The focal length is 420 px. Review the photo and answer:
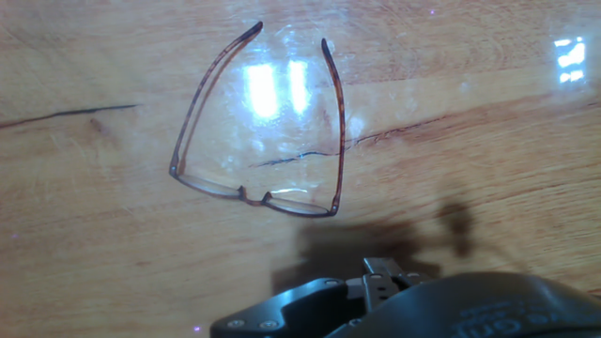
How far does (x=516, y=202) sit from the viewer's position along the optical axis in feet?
1.157

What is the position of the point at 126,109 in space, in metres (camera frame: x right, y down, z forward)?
(-0.145, -0.049, 0.342)

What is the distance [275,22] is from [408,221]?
195mm

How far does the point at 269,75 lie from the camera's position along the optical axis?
0.343 metres

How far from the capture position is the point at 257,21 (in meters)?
0.341

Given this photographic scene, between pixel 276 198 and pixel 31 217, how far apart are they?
0.198 meters

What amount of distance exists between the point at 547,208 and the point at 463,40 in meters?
0.155

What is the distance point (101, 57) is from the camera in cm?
34.0

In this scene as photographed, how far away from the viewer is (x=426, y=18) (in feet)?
1.128

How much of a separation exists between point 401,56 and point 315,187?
127mm

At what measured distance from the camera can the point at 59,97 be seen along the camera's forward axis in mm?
341

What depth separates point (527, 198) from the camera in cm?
35.3

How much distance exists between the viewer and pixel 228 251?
1.147ft

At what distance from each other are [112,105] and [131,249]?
4.61 inches

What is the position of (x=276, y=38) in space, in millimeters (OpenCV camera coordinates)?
(-24, -106, 342)

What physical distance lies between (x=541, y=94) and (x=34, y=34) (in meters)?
0.411

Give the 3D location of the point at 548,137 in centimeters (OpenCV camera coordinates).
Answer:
(19.9, -2.7, 35.1)

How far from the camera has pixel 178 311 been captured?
0.351 m
